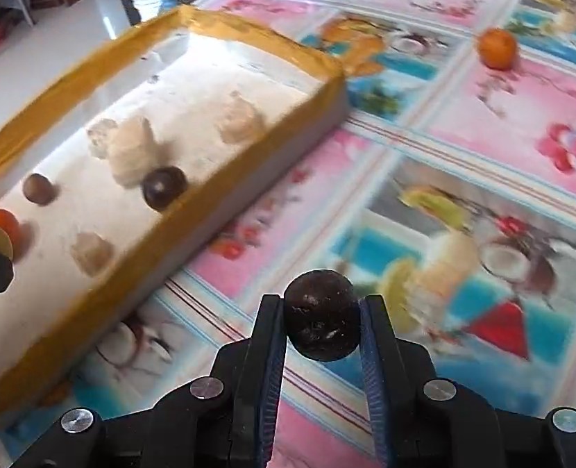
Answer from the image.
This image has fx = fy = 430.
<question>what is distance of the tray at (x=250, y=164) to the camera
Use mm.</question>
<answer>216 millimetres or so.</answer>
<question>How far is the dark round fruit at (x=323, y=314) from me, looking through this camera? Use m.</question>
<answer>It's about 0.113 metres away.</answer>
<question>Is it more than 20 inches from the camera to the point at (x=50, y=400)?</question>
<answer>no</answer>
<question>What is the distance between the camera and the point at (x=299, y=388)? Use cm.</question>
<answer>It's about 17.3 centimetres away.</answer>
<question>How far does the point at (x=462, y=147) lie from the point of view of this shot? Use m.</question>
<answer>The camera is 0.233 metres from the point at (x=462, y=147).</answer>
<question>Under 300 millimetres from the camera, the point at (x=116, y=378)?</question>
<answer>yes</answer>
